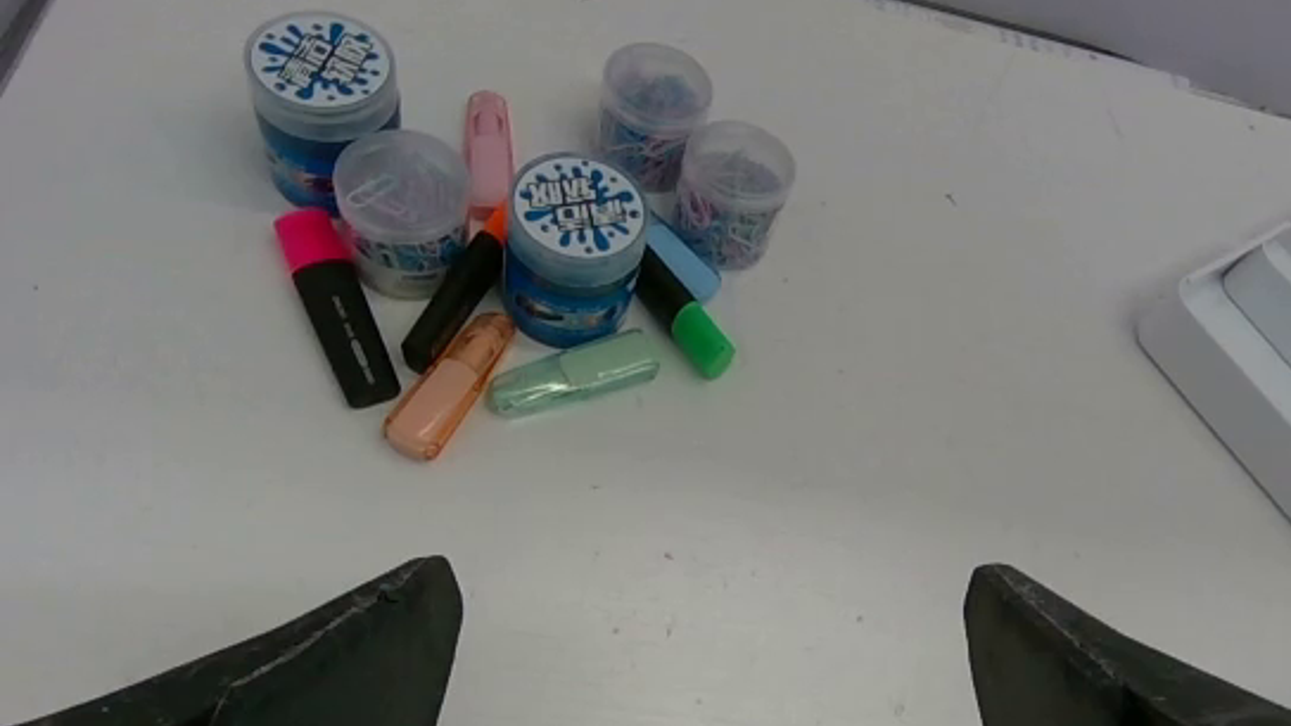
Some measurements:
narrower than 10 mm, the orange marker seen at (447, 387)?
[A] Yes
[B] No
[B] No
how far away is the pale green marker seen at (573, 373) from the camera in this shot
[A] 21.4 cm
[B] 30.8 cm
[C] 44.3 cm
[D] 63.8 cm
[C] 44.3 cm
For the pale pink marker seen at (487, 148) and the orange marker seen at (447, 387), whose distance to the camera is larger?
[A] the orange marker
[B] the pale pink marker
[B] the pale pink marker
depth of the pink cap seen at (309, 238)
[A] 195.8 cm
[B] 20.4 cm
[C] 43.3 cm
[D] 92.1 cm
[C] 43.3 cm
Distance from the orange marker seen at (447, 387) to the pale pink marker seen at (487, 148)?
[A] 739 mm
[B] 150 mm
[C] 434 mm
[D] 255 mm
[B] 150 mm
